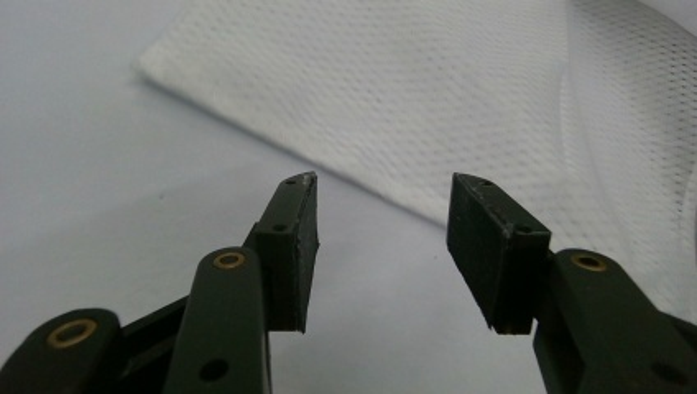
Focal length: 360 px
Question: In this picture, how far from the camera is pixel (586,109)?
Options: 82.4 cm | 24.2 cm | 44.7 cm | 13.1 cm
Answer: 24.2 cm

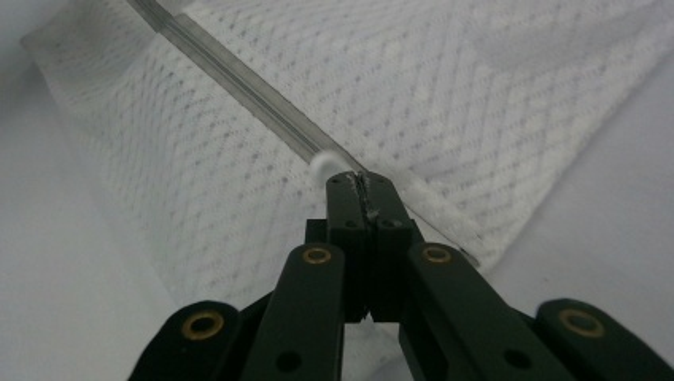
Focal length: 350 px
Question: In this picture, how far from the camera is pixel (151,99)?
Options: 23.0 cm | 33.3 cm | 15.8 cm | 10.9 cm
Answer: 15.8 cm

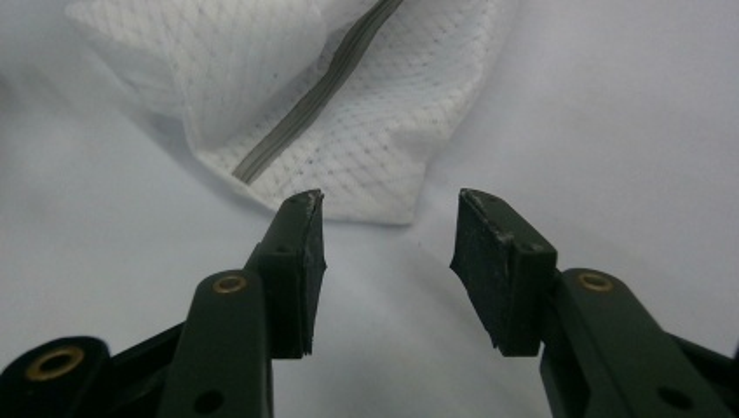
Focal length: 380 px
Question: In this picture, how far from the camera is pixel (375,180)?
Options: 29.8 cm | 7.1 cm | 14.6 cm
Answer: 14.6 cm

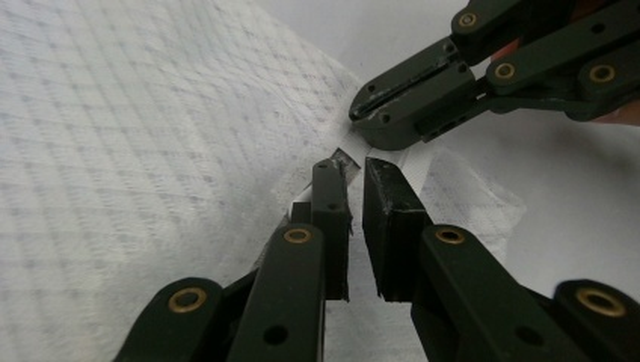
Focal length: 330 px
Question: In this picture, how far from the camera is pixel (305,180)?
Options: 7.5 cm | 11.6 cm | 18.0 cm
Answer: 11.6 cm

